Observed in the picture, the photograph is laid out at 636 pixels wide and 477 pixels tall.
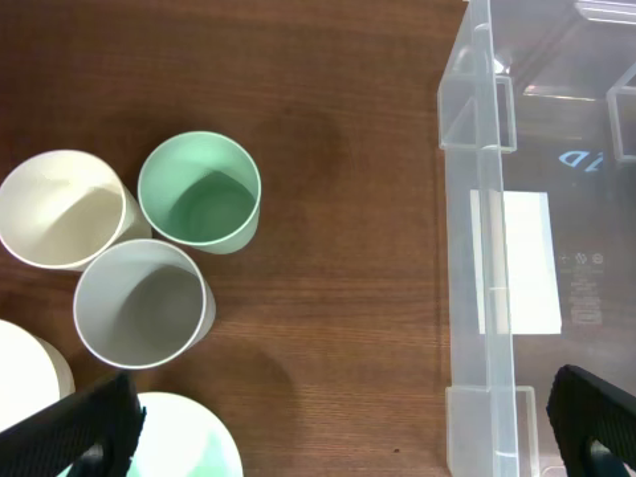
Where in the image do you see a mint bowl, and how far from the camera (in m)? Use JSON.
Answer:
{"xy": [196, 437], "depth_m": 0.313}

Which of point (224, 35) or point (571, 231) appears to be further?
point (224, 35)

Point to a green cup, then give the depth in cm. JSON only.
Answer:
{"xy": [199, 192], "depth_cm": 35.6}

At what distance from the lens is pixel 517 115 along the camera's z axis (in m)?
0.392

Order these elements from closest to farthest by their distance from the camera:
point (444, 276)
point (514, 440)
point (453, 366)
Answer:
1. point (514, 440)
2. point (453, 366)
3. point (444, 276)

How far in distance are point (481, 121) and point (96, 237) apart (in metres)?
0.294

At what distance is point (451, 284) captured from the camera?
1.155 feet

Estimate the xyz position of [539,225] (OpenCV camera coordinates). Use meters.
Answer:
(0.197, -0.011, 0.367)

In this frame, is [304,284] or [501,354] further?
[304,284]

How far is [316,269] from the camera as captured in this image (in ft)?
1.167

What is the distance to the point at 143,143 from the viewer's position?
38.0cm

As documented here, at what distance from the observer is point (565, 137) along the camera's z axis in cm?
38.8

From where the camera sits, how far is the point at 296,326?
34.5cm

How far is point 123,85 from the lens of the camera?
39.2cm

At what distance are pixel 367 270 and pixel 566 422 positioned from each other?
0.890 feet

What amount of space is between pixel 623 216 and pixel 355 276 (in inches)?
9.95

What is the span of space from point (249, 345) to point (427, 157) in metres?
0.222

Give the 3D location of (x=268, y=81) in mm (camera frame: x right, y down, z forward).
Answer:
(-45, -143, 397)

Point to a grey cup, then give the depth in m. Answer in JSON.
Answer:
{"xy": [143, 304], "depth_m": 0.337}

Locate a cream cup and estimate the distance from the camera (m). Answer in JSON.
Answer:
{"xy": [58, 210], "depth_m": 0.322}

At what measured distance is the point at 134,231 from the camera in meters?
0.298
